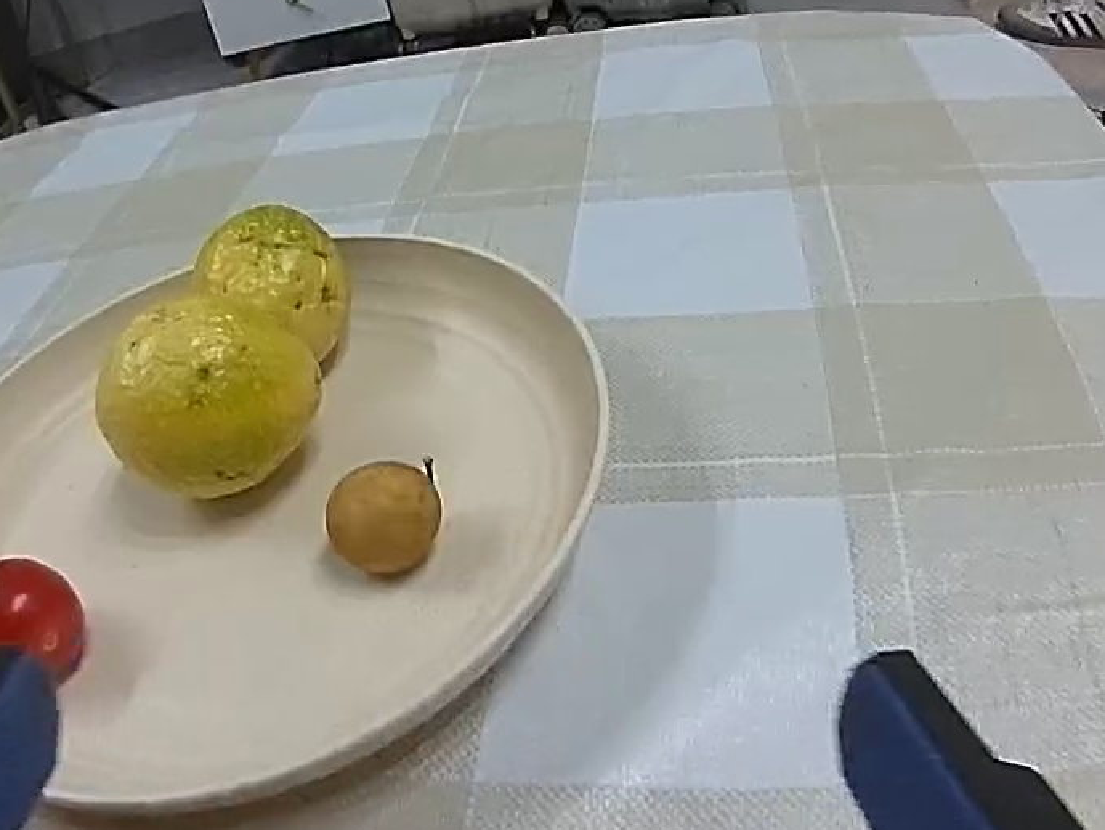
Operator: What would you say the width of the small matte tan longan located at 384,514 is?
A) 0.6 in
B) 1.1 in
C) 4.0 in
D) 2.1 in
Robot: B)
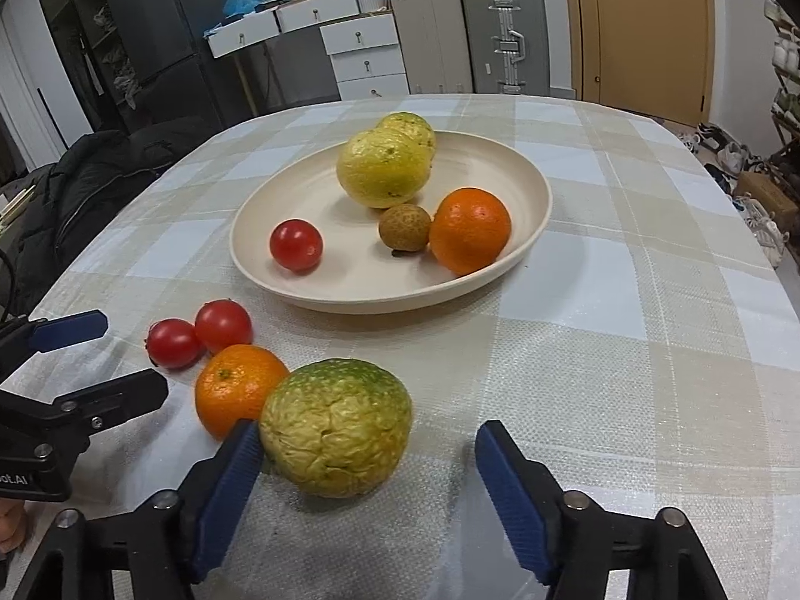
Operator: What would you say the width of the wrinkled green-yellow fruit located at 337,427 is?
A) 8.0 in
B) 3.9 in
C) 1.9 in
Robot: C)
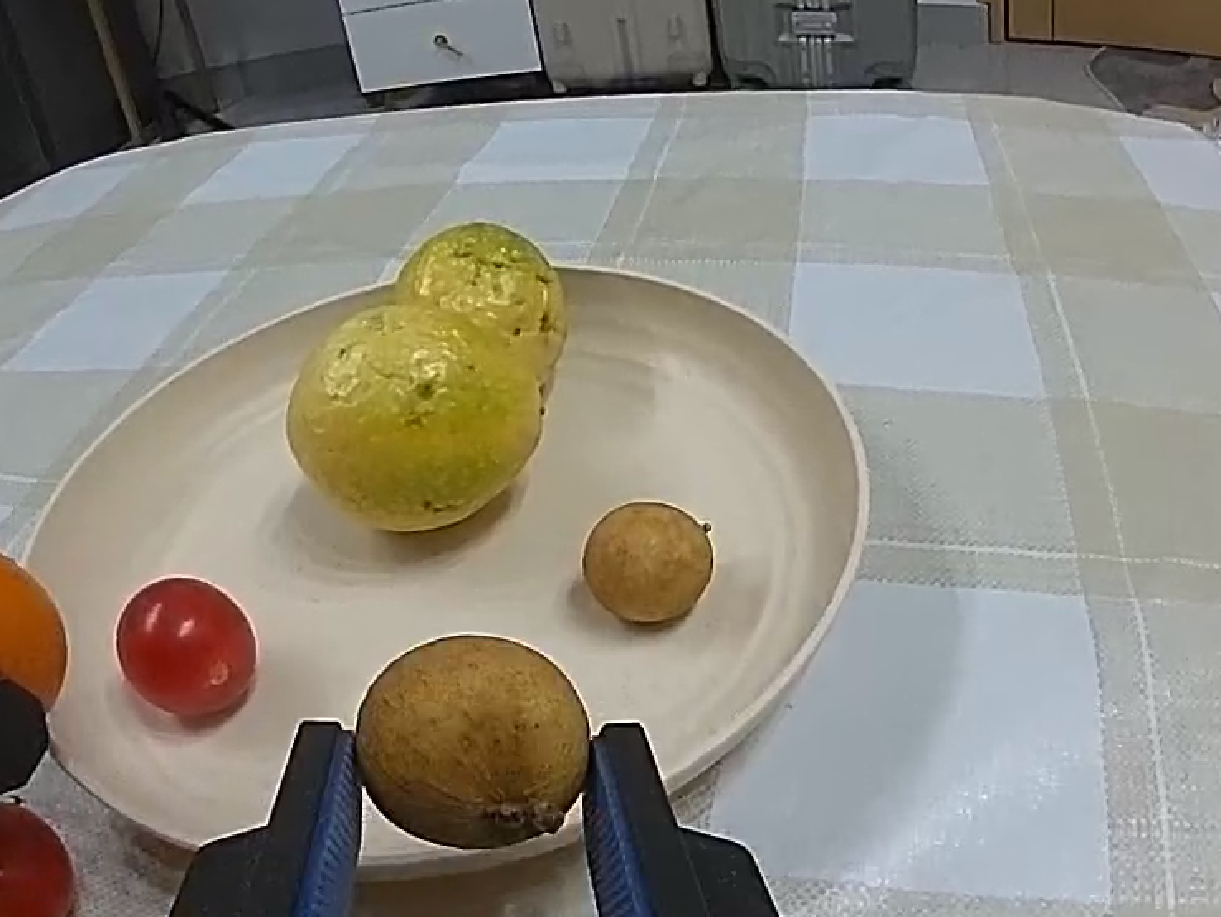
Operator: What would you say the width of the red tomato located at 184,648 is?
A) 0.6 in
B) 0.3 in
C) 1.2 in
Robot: C)
